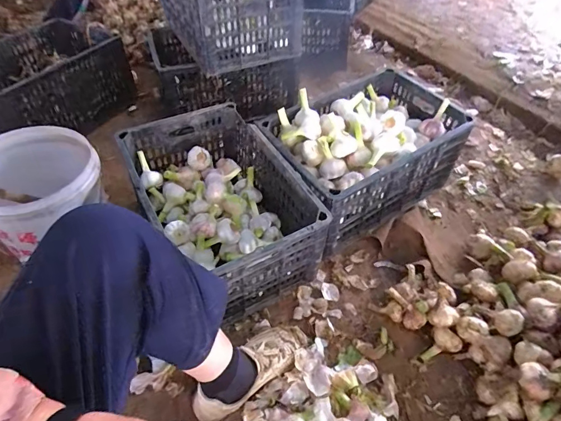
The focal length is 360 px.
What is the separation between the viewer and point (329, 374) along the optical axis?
25.55 inches

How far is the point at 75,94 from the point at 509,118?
53.89 inches

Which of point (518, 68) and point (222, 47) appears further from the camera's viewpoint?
point (518, 68)

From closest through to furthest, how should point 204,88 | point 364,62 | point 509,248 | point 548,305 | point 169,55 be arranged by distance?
1. point 548,305
2. point 509,248
3. point 204,88
4. point 169,55
5. point 364,62

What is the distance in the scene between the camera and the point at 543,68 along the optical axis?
1323 millimetres

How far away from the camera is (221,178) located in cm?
84.3

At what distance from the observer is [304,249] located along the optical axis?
705mm

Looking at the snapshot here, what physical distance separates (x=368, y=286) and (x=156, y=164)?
23.43 inches

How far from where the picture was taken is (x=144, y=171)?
83.8 cm

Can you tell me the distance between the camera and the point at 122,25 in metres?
1.341

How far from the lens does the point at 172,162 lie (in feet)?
2.963

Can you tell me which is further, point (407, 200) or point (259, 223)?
point (407, 200)

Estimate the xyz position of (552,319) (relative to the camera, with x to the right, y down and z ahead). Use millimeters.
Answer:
(483, 193, 638)

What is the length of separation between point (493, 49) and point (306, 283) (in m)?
1.271

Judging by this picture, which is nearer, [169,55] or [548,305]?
[548,305]

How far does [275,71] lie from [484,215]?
750 millimetres

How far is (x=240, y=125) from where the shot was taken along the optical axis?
2.974 feet

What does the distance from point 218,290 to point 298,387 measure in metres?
0.259

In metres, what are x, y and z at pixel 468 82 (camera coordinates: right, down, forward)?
(0.698, -0.476, 1.334)

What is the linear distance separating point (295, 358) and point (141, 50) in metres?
1.208

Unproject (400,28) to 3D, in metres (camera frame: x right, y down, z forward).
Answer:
(0.514, -0.776, 1.532)

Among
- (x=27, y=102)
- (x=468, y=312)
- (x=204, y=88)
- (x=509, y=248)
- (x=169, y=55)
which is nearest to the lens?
(x=468, y=312)

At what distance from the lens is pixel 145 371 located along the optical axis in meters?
0.665
